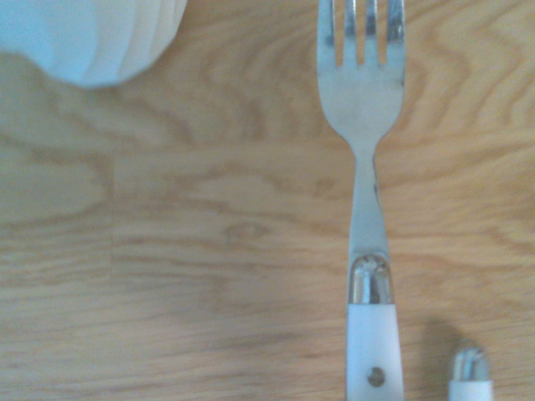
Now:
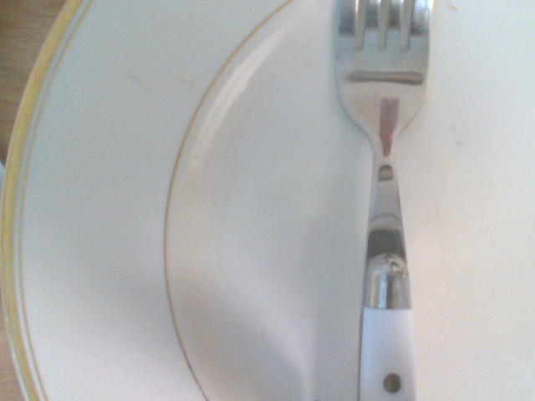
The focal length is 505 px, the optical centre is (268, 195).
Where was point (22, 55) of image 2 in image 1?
out of view
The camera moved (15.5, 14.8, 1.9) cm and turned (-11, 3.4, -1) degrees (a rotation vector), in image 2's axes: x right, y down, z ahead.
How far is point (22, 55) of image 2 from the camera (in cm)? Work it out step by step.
Match in image 1: out of view, so can't triangulate
Depth by eye ≈ 16.8 cm
